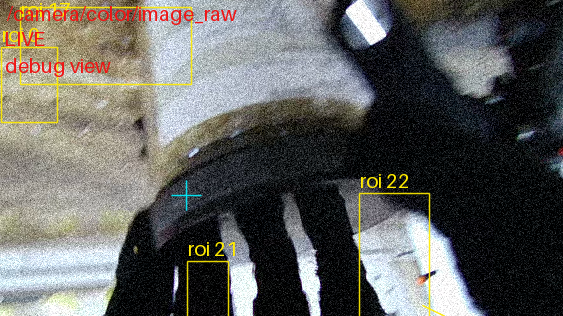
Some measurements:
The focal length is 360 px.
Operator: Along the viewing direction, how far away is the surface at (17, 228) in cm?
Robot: About 36.7 cm.
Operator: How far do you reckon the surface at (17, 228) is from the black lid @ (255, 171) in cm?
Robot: About 39.2 cm.
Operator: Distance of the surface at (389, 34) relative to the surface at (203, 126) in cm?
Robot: About 6.0 cm.
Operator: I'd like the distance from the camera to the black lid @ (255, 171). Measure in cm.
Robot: About 8.4 cm.
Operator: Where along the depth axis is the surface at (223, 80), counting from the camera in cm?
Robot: About 9.6 cm.
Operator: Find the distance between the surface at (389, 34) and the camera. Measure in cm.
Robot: About 10.5 cm.
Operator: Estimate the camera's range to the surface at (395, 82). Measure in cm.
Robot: About 11.1 cm.
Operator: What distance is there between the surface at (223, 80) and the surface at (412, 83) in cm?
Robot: About 5.9 cm.
